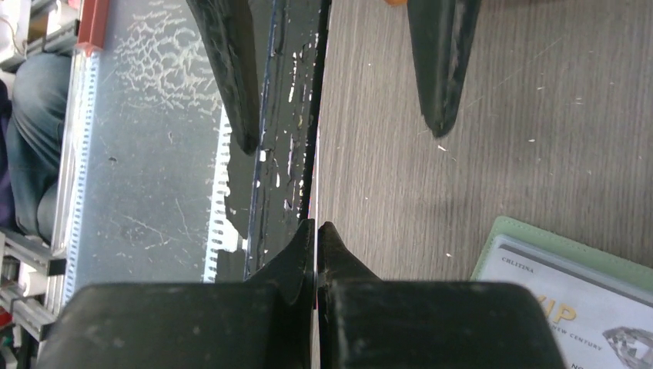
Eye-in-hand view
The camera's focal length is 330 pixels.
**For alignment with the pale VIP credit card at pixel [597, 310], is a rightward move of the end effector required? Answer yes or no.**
yes

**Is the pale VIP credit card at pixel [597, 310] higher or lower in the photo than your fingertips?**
lower

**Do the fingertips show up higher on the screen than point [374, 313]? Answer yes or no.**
yes

